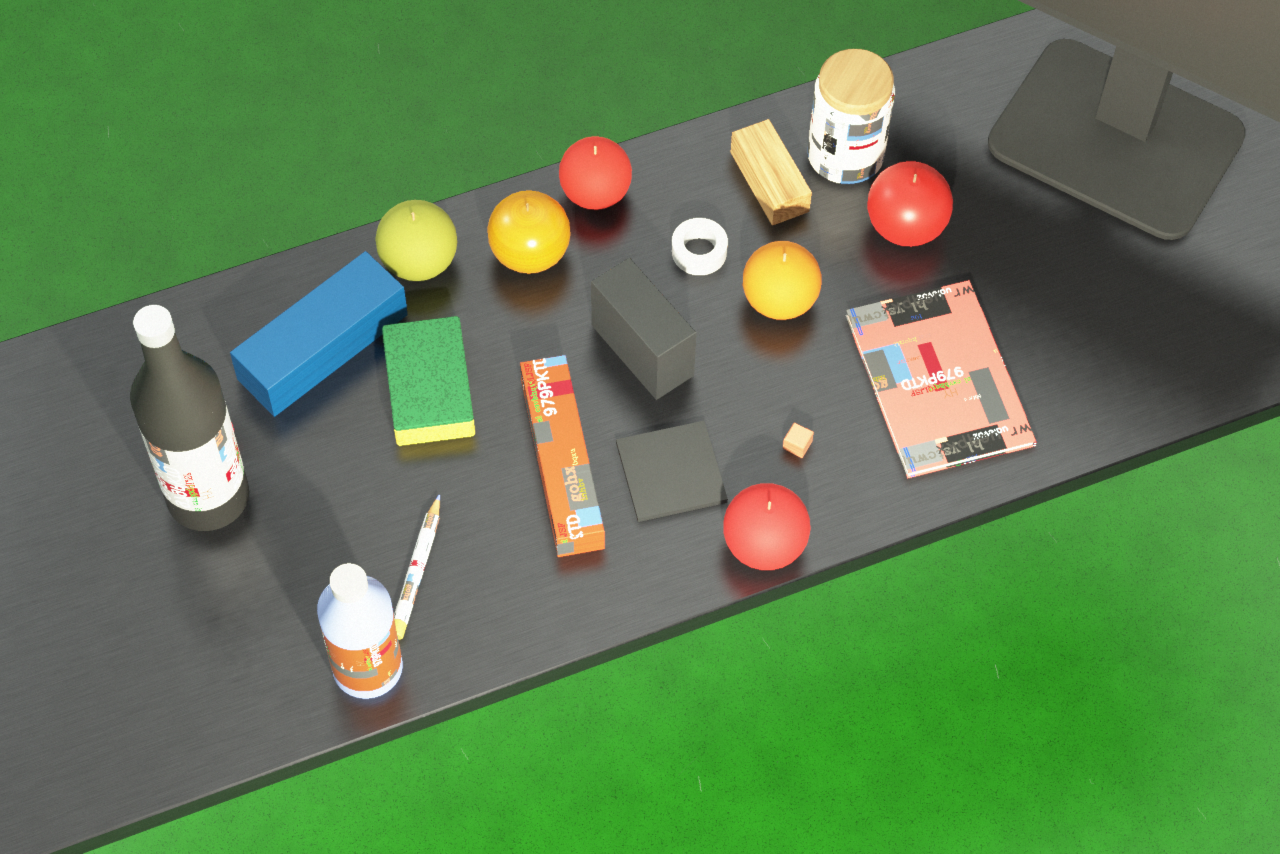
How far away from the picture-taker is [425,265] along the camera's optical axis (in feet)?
7.438

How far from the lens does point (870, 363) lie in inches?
89.07

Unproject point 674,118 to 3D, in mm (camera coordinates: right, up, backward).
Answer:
(47, 419, -3273)

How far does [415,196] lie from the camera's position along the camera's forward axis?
320.7 centimetres

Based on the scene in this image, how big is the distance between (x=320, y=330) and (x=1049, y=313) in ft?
2.267

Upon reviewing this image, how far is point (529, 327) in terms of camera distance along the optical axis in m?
2.290

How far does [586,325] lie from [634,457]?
15.3 cm

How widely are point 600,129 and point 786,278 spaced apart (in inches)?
42.18

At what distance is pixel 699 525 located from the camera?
2.189 m

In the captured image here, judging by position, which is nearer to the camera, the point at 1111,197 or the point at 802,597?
the point at 1111,197

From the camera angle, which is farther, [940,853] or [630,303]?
[940,853]

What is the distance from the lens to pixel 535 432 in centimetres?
219.2

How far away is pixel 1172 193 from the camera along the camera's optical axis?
2.360 m

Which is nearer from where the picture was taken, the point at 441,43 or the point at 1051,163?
the point at 1051,163

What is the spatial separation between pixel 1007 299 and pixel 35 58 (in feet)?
5.239

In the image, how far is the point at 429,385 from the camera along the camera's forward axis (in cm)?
221.8

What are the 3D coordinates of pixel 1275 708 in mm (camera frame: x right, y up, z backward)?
(754, -334, -2861)
